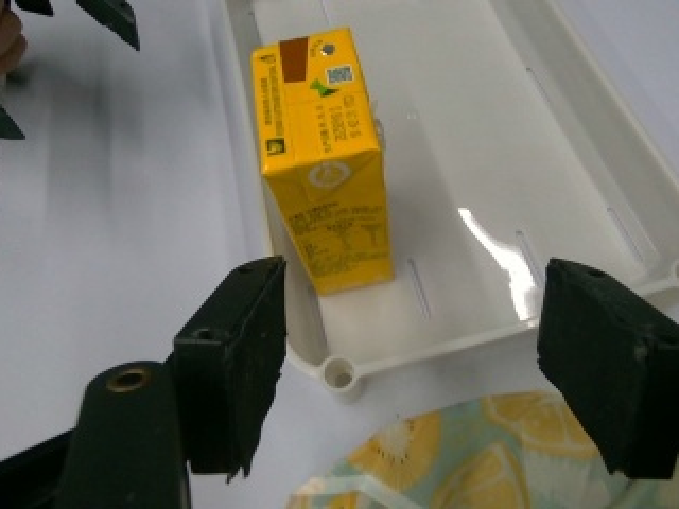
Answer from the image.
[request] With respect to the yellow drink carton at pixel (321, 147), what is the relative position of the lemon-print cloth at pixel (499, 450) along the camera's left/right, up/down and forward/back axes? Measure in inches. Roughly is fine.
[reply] 2 inches to the right, then 4 inches down, then 0 inches back.
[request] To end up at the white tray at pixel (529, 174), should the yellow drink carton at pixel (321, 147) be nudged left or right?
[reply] Right.
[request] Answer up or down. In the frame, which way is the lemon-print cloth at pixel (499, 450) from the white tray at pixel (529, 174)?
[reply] Down.
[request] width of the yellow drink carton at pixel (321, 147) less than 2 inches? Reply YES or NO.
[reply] YES.
